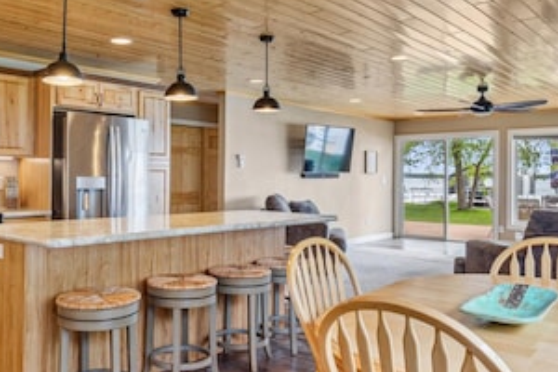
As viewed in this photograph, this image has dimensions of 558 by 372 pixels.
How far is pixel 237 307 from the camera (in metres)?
4.15

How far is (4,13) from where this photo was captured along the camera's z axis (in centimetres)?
371

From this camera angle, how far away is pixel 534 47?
5.08 meters

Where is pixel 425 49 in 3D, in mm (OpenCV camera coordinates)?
(1273, -1222, 5042)

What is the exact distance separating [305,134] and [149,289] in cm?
574

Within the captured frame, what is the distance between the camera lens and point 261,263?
4.04 meters

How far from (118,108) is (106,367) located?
2908 millimetres

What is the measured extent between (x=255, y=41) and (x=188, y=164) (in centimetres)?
375

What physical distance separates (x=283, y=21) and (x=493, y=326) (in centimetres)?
275

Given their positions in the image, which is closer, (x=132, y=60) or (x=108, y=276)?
(x=108, y=276)

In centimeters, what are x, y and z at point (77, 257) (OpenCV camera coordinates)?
(-117, 41, 305)

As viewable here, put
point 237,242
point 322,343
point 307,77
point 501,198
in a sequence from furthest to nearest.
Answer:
point 501,198
point 307,77
point 237,242
point 322,343

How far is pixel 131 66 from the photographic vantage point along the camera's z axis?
18.4 ft

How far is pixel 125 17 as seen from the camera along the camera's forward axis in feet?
12.7

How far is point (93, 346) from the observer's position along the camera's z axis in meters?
3.15

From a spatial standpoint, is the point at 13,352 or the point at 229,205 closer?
the point at 13,352

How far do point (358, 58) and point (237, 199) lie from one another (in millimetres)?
3052

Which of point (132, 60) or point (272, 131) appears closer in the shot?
point (132, 60)

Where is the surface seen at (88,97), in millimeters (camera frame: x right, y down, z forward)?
(-1832, -845, 5040)

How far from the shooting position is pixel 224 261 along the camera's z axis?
4.02 meters

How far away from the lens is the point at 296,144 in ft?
28.5

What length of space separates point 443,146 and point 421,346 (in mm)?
9692

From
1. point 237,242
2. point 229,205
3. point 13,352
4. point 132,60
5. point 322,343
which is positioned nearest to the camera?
point 322,343
